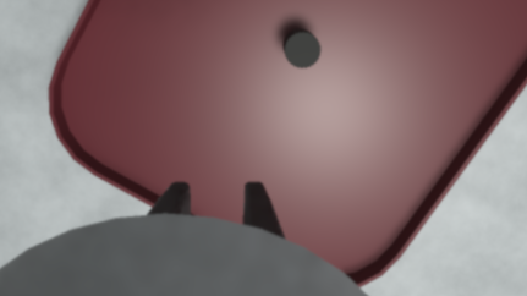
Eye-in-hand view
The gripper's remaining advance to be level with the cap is 23.2 cm.
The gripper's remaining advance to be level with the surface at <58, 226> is 26.6 cm.
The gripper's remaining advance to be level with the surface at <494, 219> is 26.3 cm.
